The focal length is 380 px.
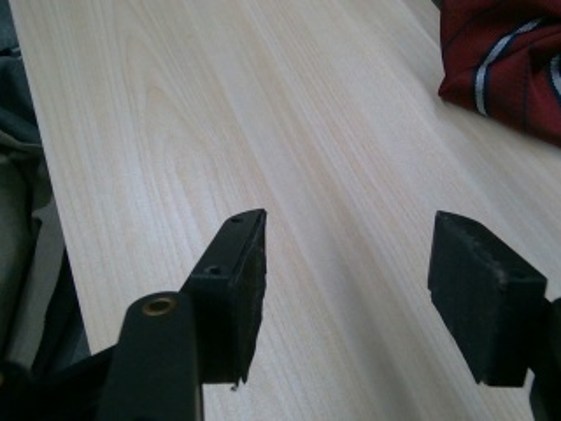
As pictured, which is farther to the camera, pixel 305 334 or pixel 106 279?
pixel 106 279

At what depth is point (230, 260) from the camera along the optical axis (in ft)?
0.264

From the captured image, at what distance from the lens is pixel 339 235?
0.172 meters

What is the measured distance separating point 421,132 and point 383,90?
3.0 centimetres

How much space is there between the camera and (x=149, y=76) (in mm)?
225

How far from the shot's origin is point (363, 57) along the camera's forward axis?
0.649 ft

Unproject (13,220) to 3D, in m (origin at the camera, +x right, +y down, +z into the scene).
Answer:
(-0.187, 0.007, 0.282)

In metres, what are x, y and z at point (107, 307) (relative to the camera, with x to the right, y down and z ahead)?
(-0.081, 0.046, 0.186)

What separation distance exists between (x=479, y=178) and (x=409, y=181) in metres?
0.031

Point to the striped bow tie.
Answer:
(554, 71)

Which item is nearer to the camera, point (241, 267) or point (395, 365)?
point (241, 267)

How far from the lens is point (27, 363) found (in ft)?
0.855

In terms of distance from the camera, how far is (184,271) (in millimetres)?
183

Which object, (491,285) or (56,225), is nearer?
(491,285)

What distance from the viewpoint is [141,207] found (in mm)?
199

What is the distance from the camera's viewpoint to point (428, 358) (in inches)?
5.83

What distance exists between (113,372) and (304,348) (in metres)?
0.115

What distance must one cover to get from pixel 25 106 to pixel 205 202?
0.209 metres
